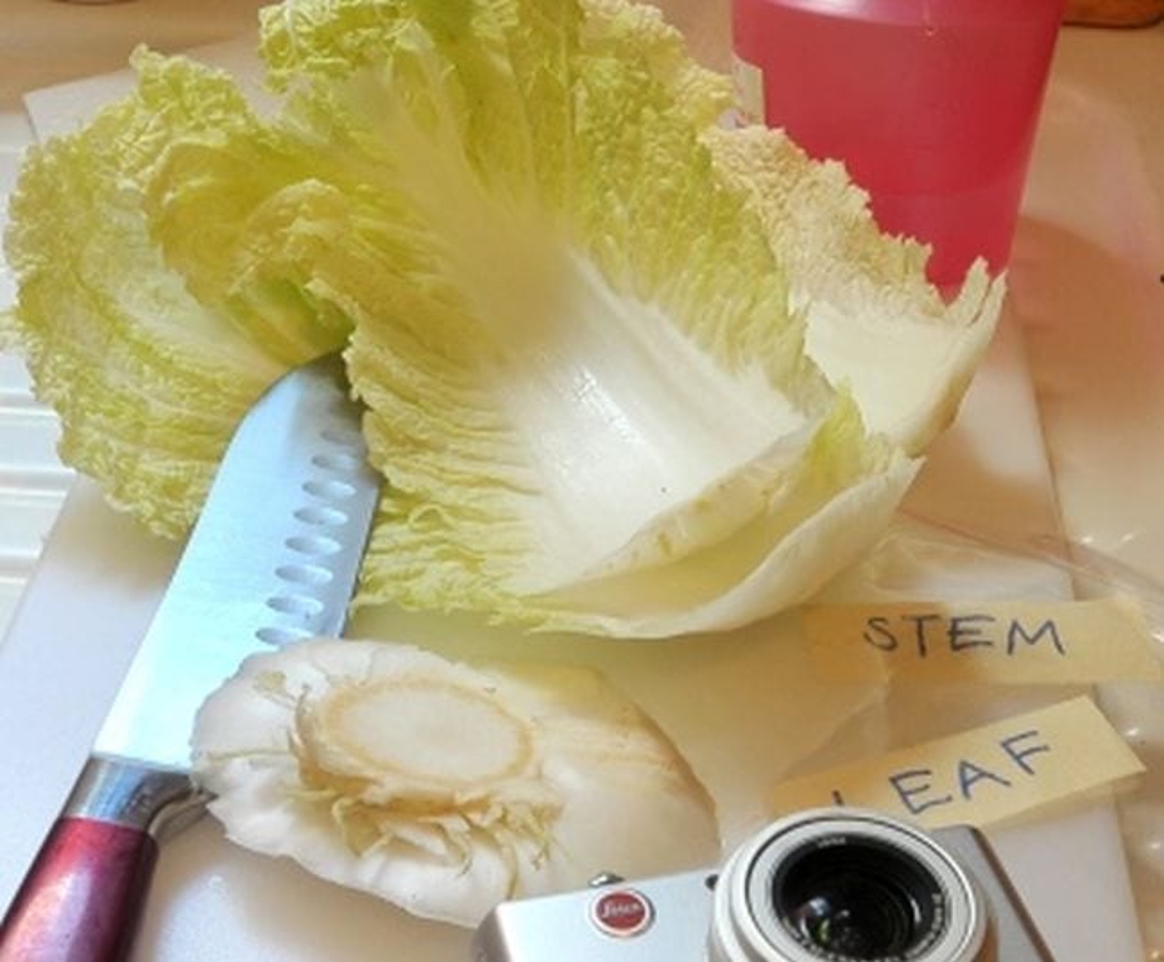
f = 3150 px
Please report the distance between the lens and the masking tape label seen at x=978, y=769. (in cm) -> About 68.9 cm.
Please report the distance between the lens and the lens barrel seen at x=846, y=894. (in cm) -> About 59.6 cm.
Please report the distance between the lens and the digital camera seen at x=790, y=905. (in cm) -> About 59.0 cm.
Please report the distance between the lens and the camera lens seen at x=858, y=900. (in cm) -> About 59.5 cm.
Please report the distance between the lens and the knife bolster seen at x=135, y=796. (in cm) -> About 66.2 cm.
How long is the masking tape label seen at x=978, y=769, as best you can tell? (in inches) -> It comes to about 3.1 in.
